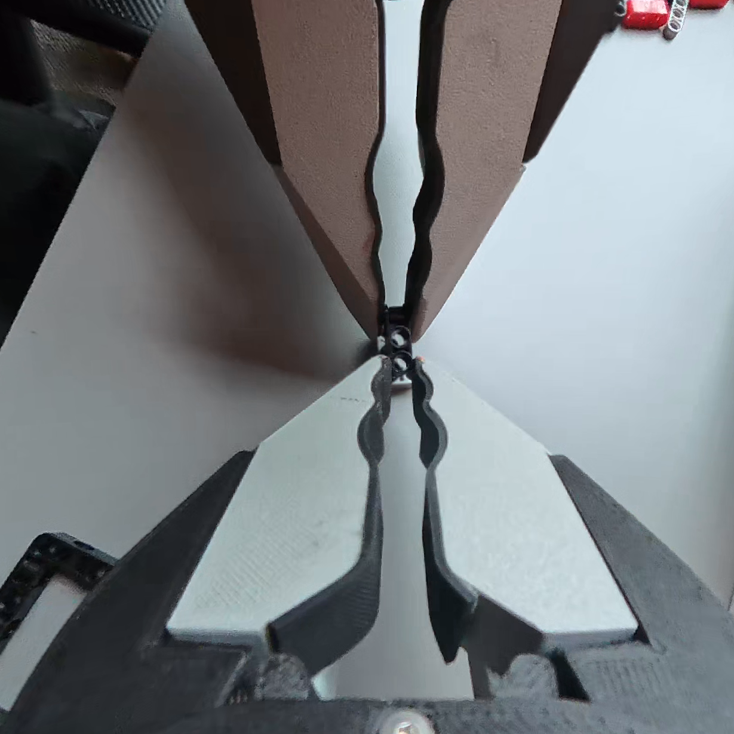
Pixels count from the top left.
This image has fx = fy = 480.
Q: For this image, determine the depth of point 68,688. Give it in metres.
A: 0.057 metres.
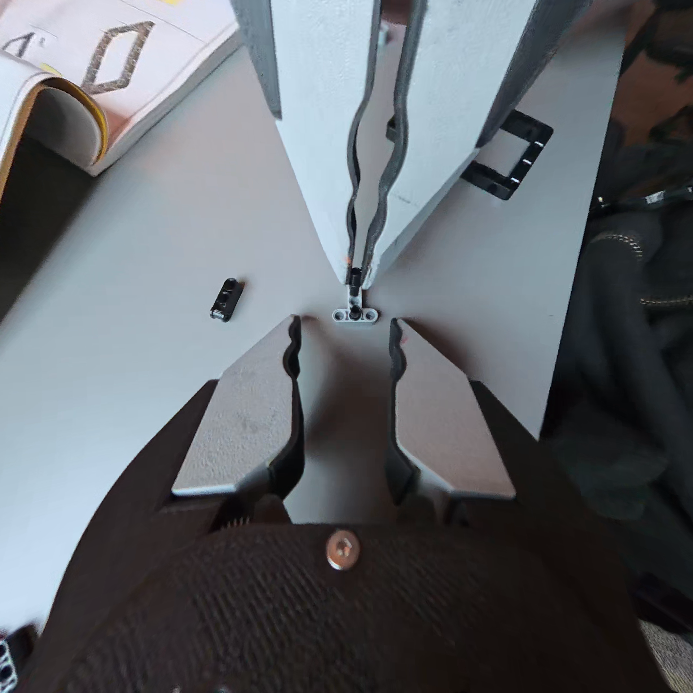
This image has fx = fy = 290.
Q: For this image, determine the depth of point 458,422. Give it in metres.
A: 0.078 metres.
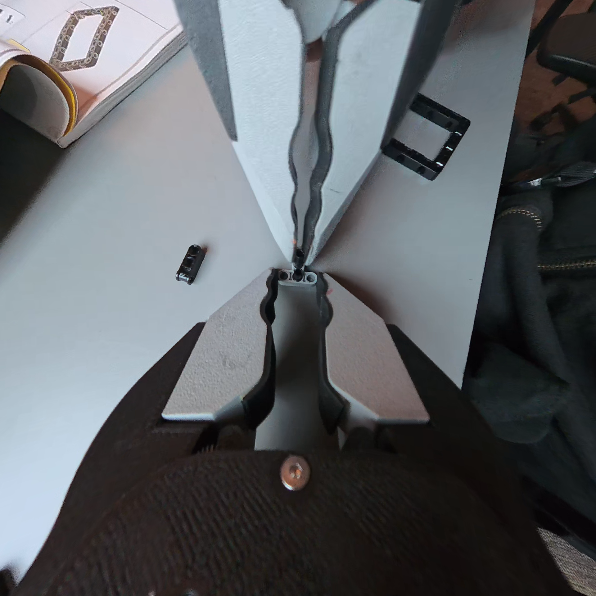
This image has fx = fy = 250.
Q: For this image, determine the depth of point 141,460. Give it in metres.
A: 0.055 metres.
